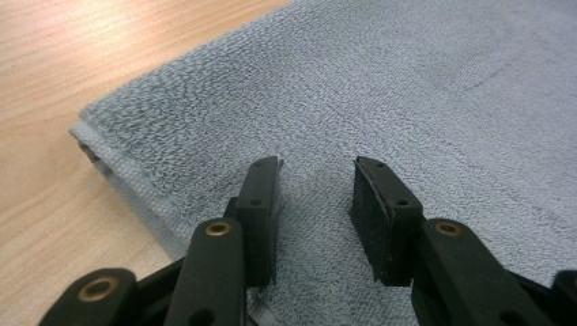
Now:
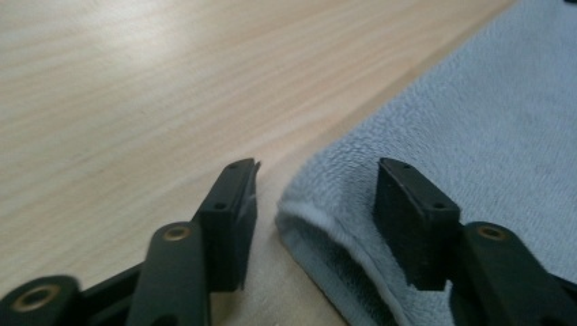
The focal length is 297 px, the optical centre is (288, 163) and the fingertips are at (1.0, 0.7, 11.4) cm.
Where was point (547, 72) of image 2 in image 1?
[410, 11]
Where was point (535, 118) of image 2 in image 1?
[385, 51]
